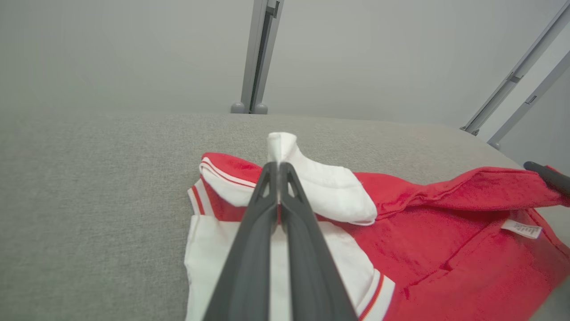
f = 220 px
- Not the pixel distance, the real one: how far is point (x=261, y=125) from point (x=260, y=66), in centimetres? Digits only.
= 31.7
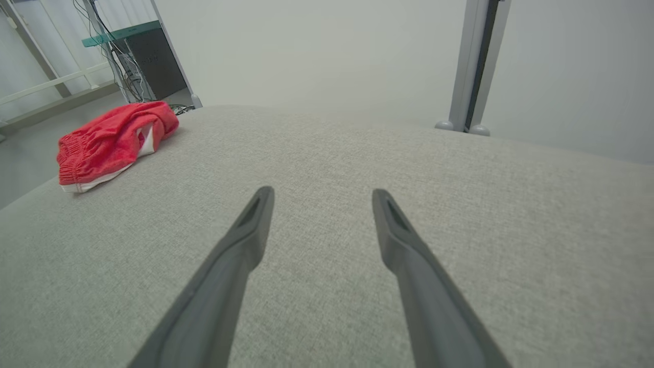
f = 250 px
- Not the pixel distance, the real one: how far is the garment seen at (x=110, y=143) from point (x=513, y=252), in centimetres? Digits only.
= 43.9
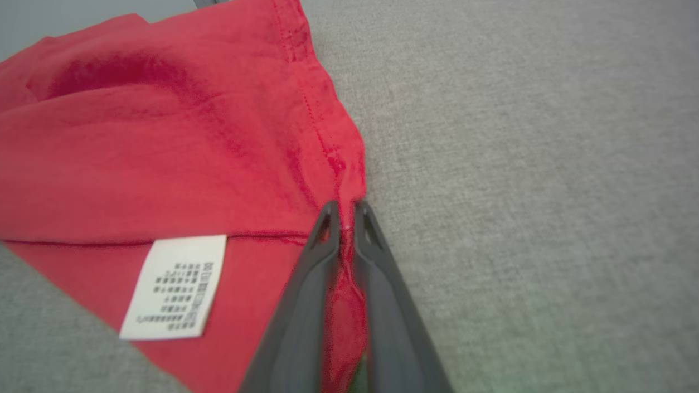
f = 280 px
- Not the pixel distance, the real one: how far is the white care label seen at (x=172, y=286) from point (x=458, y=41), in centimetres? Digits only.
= 18.0
